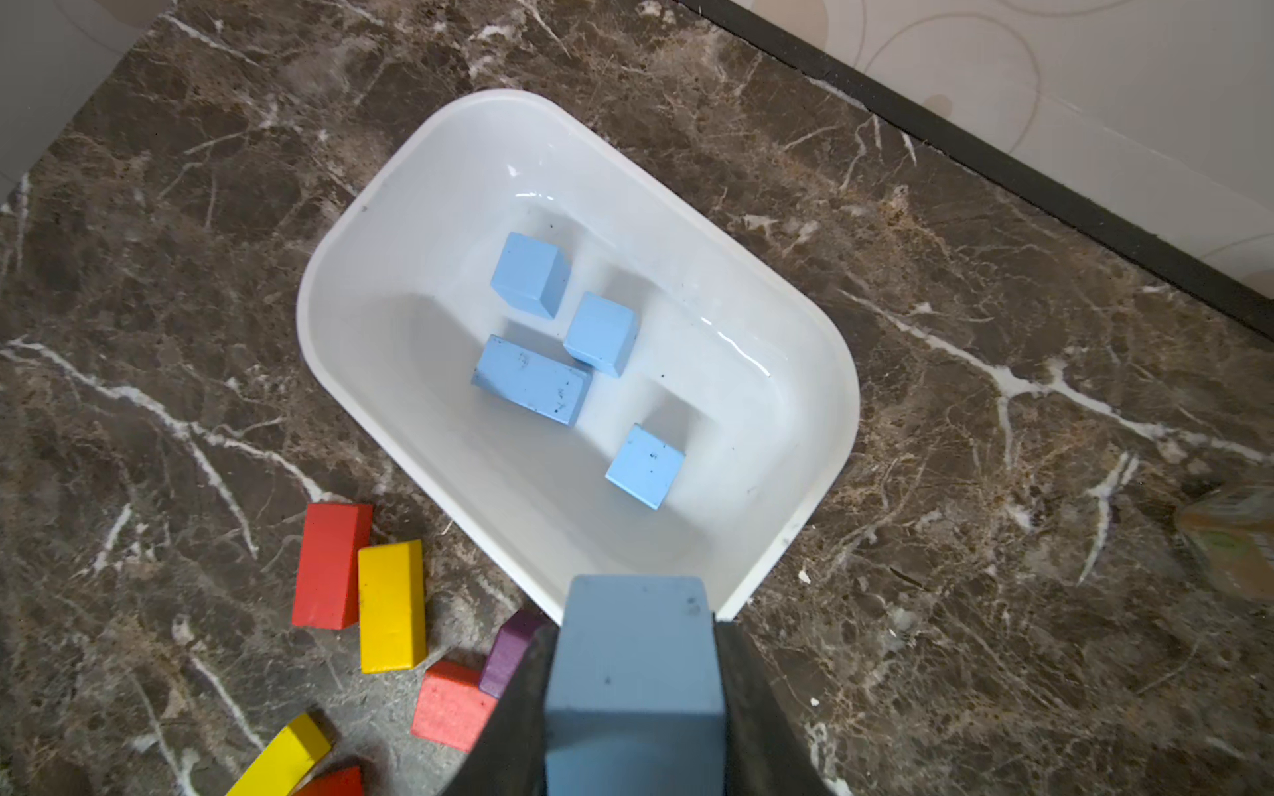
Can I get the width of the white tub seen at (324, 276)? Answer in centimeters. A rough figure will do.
16 cm
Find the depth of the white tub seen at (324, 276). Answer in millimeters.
Approximately 218 mm.
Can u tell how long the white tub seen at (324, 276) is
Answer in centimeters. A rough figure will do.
It comes to about 25 cm.
